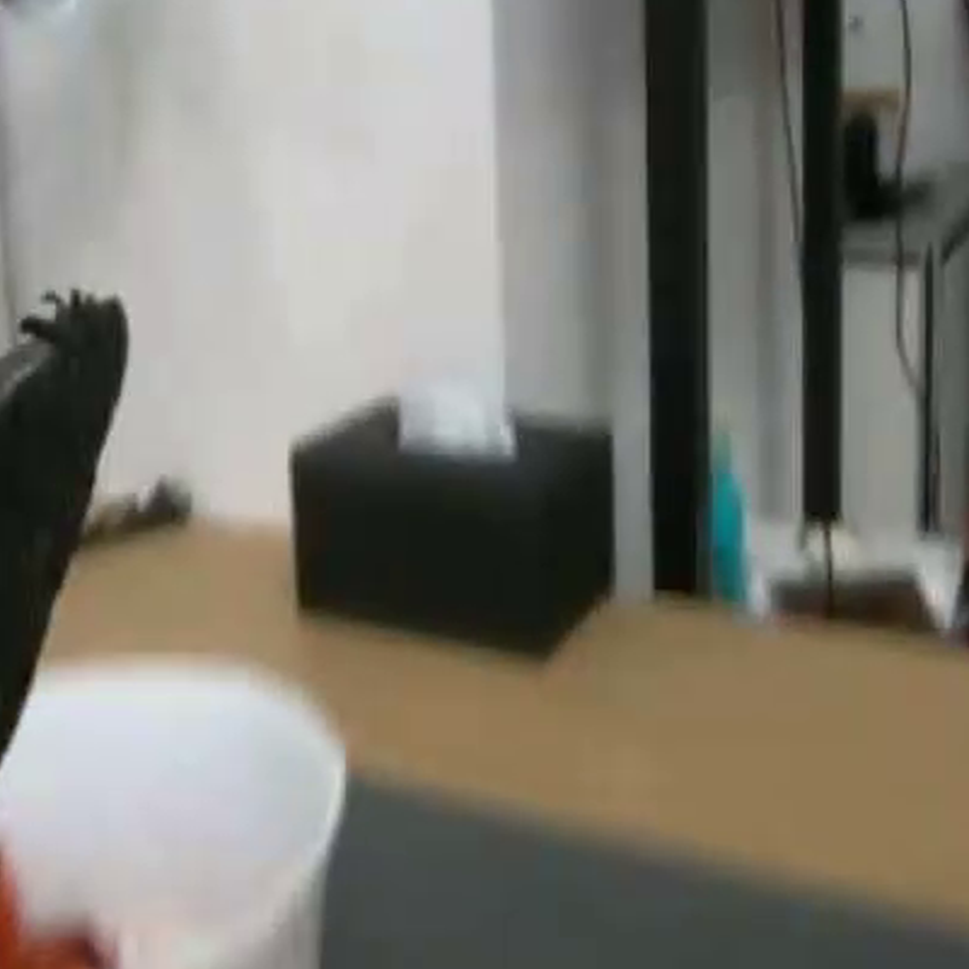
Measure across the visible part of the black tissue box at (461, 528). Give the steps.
Actual span ≈ 23.0 cm
Edges: (292, 509), (612, 545)
Span in pixels = √((612 - 292)² + (545 - 509)²) = 322 px
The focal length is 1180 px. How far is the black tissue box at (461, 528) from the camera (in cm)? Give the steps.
Depth = focal length × actual span / span in pixels = 1180 × 23.0 / 322 = 84.3 cm
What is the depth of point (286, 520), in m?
1.025
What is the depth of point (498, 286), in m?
0.903
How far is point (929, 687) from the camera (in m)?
0.729
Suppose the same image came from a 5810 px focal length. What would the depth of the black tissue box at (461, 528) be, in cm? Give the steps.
Depth = focal length × actual span / span in pixels = 5810 × 23.0 / 322 = 415.0 cm
